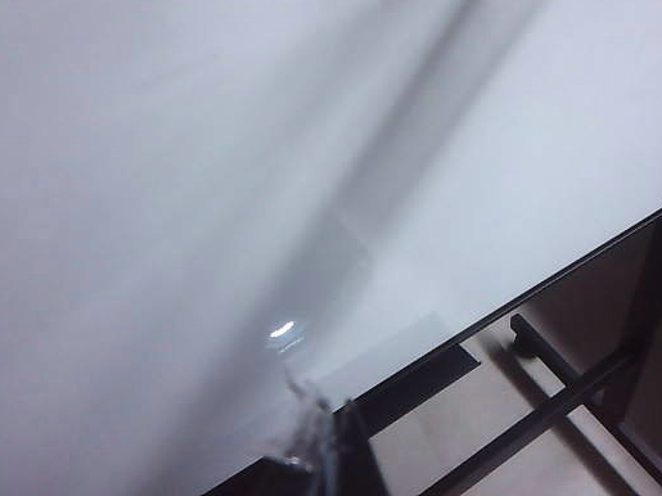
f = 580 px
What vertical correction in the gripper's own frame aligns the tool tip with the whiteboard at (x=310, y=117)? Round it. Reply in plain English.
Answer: It's 5 cm down.
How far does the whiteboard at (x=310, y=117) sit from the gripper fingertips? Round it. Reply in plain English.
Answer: Something like 26 cm.
